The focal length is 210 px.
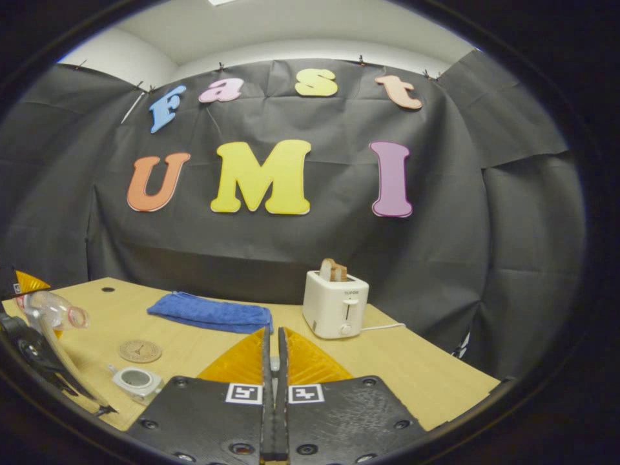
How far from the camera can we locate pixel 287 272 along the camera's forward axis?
2.025 feet

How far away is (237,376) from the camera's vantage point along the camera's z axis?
71mm

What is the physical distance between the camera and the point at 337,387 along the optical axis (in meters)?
0.062

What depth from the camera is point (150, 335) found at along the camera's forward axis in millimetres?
295

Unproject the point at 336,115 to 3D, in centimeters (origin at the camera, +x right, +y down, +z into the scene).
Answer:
(11.5, -48.7, 65.2)

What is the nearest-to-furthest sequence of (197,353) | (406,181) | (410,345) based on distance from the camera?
1. (197,353)
2. (410,345)
3. (406,181)

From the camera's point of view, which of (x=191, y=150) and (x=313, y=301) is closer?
(x=313, y=301)

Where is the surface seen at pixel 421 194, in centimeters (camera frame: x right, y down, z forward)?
(36.3, -13.9, 59.1)

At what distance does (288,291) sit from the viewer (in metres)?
0.627

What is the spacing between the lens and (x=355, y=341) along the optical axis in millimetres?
410

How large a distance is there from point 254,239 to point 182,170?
1.371ft

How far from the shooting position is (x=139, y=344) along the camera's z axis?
239mm

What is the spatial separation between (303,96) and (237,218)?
0.613m

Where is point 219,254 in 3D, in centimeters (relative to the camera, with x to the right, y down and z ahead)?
(-28.0, 7.9, 60.2)

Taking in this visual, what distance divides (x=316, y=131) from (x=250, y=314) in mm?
686

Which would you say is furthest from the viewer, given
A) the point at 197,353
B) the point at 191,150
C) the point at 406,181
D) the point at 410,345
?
the point at 191,150

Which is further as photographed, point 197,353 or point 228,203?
point 228,203

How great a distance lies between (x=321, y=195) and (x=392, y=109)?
50.8 cm

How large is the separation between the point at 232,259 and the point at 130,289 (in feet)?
1.400

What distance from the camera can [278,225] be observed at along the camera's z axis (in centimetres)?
61.9

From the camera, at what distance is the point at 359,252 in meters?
0.619

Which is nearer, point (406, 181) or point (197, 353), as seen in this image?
point (197, 353)

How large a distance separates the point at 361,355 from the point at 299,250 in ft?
1.231
